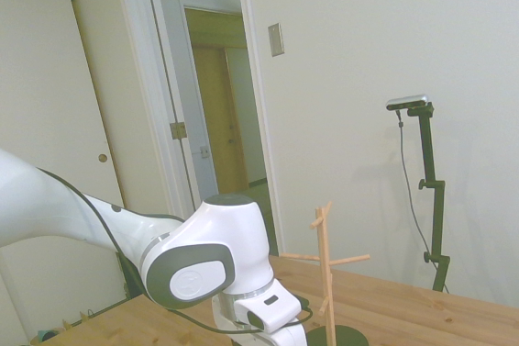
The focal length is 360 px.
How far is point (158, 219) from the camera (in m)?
0.539
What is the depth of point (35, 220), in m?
0.388
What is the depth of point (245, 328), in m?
0.561
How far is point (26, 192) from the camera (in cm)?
36.0
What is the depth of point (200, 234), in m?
0.461
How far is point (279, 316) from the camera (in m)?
0.486
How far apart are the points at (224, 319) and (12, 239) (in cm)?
32.6
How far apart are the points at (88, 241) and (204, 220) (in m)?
0.167
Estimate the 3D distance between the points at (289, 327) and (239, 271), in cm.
10.3
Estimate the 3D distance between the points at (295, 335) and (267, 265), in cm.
10.4
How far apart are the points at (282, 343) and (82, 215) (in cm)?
31.2
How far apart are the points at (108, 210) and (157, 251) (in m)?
0.110
